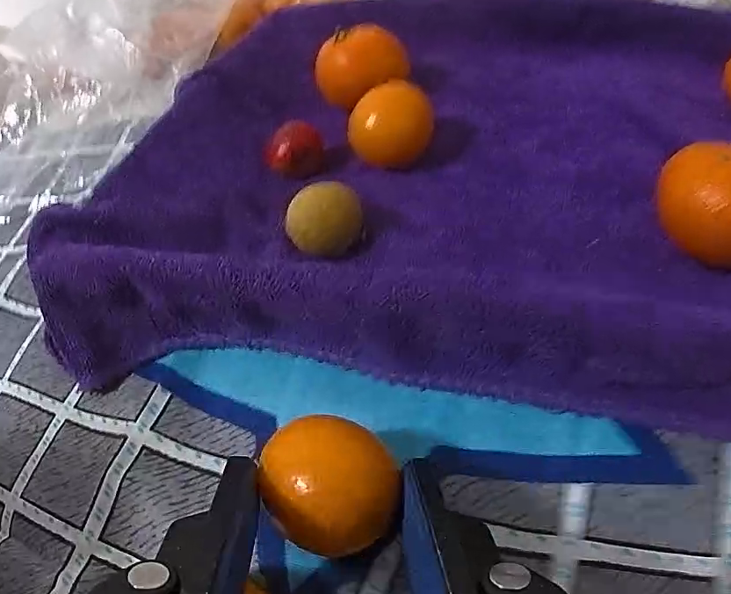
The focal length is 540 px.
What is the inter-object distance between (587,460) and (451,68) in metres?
0.202

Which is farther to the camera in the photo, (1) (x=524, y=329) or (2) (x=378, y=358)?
(2) (x=378, y=358)

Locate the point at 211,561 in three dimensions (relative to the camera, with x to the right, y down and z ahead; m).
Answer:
(-0.025, 0.043, 0.078)

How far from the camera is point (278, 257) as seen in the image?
182 mm

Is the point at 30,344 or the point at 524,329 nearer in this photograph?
the point at 524,329

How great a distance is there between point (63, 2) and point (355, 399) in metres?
0.395

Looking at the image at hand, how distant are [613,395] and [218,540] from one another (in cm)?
9.6

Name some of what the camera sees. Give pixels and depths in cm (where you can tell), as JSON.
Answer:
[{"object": "small red fruit", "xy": [293, 147], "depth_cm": 20.8}, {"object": "orange", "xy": [329, 485], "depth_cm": 10.8}, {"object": "purple towel", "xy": [538, 283]}, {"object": "blue cloth", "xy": [388, 406], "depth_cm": 14.7}]

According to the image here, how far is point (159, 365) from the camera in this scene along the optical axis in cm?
17.3

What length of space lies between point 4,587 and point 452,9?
31.8 centimetres

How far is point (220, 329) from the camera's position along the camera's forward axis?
0.516 ft

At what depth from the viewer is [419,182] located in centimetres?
20.1

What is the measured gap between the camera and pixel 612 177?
182mm

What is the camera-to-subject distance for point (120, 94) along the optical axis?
12.11 inches

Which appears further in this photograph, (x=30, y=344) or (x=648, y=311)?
(x=30, y=344)

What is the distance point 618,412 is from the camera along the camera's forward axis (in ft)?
0.409

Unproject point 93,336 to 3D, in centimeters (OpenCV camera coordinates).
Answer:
(-9.1, 1.2, 16.6)

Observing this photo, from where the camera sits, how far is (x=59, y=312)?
16.4 cm
